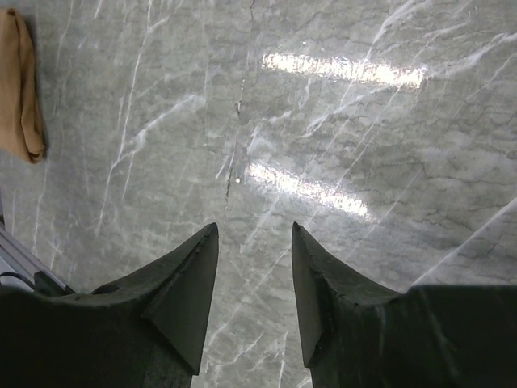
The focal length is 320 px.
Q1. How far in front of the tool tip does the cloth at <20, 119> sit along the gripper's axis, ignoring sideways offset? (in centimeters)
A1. About 24.5 centimeters, forward only.

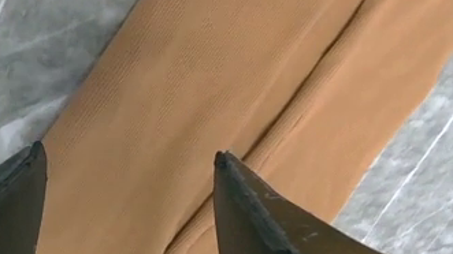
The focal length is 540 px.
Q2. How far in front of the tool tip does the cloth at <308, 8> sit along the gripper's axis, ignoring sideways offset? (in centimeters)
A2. About 12.7 centimeters, forward only.

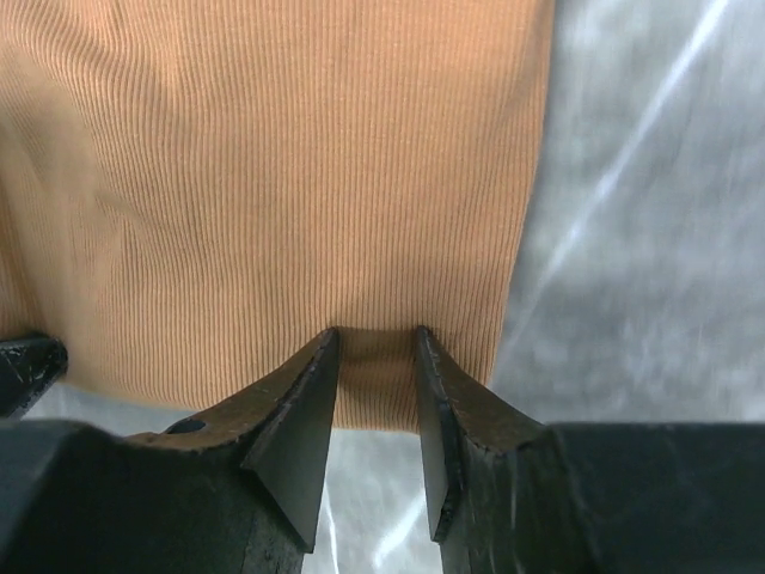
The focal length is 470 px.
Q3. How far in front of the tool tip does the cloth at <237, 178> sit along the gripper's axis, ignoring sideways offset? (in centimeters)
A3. About 3.3 centimeters, forward only.

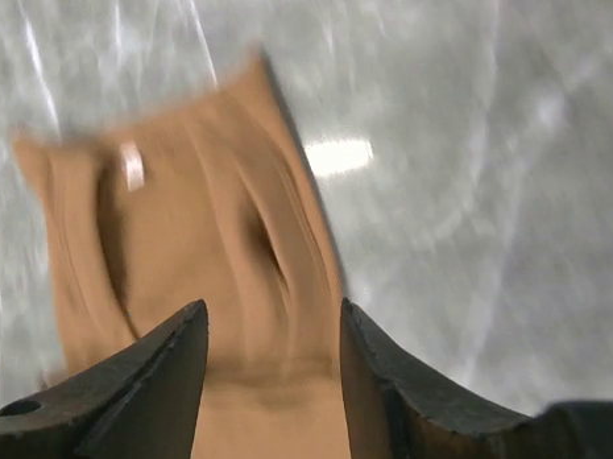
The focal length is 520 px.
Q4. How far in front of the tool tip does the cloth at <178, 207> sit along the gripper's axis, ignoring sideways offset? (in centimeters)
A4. About 12.1 centimeters, forward only.

